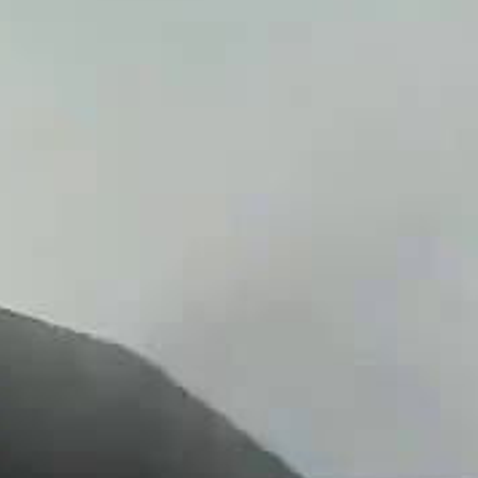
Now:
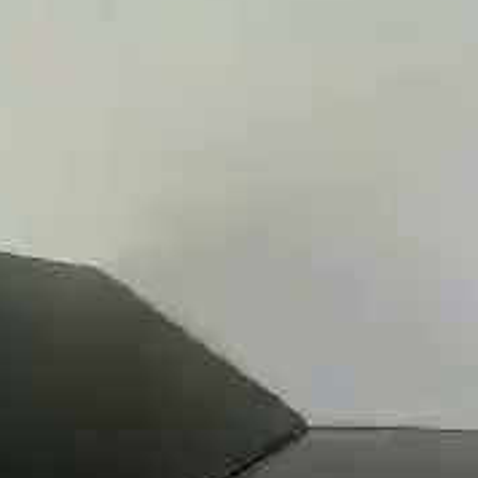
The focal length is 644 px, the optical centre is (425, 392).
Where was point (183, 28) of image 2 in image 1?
[218, 149]
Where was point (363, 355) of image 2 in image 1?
[364, 422]
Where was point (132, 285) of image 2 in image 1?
[150, 358]
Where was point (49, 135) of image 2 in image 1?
[95, 234]
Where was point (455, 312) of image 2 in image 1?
[447, 383]
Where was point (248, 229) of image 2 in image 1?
[264, 312]
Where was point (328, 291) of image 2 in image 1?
[334, 365]
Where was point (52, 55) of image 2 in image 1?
[104, 170]
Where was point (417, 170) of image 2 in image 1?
[413, 262]
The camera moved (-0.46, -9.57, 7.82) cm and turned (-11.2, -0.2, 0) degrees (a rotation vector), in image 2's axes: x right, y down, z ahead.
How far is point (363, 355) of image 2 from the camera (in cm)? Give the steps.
Same point in image 1: (364, 422)
Lens distortion: small
With the camera's turn undone = (364, 422) rotated by (11.2, 0.2, 0) degrees = (366, 295)
Shift in y = 295 - 355 = -60 px
Pixels from centre = 295 - 392 = -97 px
Depth = (focal length · move down - pixels from centre · move ahead) / shift = (644 · (-9.57) - (-97) · 7.82) / (-60) = (-6163.08 - (-758.54)) / (-60) = -5404.54 / (-60) = 90.1 cm
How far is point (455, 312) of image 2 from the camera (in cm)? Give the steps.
Same point in image 1: (447, 383)
Lens distortion: small
With the camera's turn undone = (447, 383) rotated by (11.2, 0.2, 0) degrees = (450, 255)
Shift in y = 255 - 312 = -57 px
Pixels from centre = 255 - 392 = -137 px
Depth = (focal length · move down - pixels from centre · move ahead) / shift = (644 · (-9.57) - (-137) · 7.82) / (-57) = (-6163.08 - (-1071.34)) / (-57) = -5091.74 / (-57) = 89.3 cm
